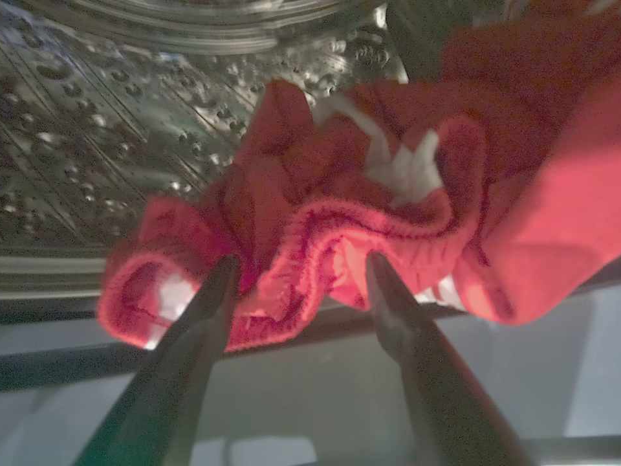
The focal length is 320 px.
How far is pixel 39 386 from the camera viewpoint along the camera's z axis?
144 mm

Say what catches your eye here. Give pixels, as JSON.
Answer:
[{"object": "white washing machine", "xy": [29, 130]}]

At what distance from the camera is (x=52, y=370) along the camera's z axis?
0.487ft

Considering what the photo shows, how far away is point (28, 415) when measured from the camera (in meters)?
0.14

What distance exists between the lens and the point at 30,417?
136 millimetres

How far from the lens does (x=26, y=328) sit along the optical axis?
0.492 feet

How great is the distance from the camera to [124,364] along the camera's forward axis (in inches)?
6.26
